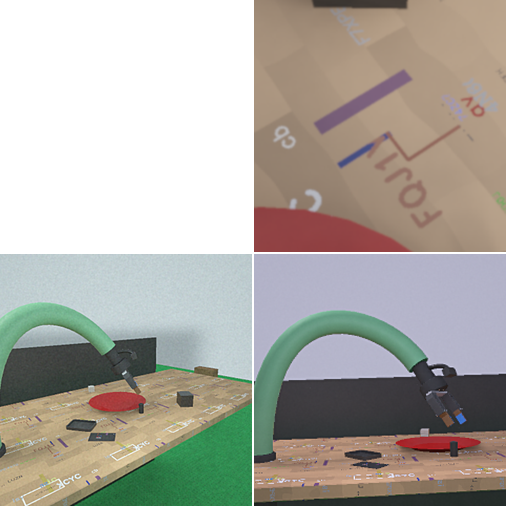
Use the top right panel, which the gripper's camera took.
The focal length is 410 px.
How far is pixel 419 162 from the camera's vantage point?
23.1cm

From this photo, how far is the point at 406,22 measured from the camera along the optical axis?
27.6 centimetres

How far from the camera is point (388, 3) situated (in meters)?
0.277

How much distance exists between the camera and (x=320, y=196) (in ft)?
0.731

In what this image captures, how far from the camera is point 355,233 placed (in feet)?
0.642

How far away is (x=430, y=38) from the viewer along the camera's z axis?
0.885 feet

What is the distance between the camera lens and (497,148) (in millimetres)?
234

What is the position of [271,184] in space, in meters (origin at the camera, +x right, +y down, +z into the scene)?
(-0.060, 0.033, 0.227)

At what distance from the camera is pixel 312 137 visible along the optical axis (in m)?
0.239

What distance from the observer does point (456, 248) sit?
0.682 feet
